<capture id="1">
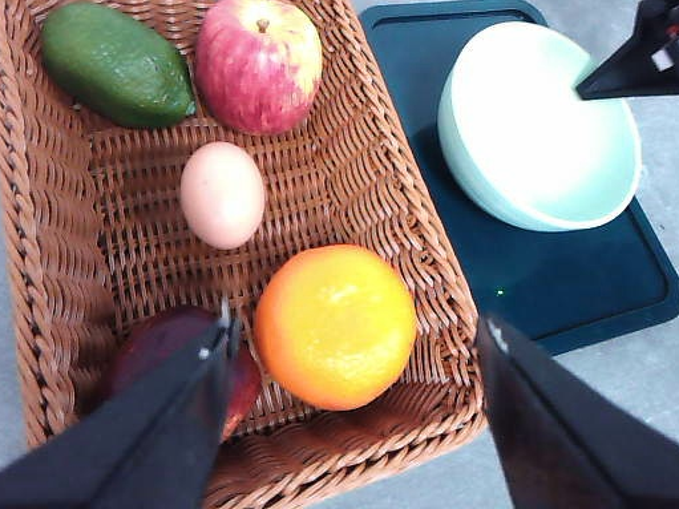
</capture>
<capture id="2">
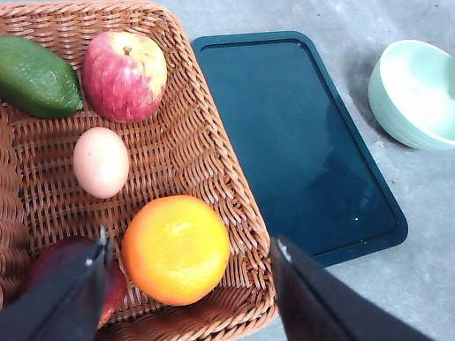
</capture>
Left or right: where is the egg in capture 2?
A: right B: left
B
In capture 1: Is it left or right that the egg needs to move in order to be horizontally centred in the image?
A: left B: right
B
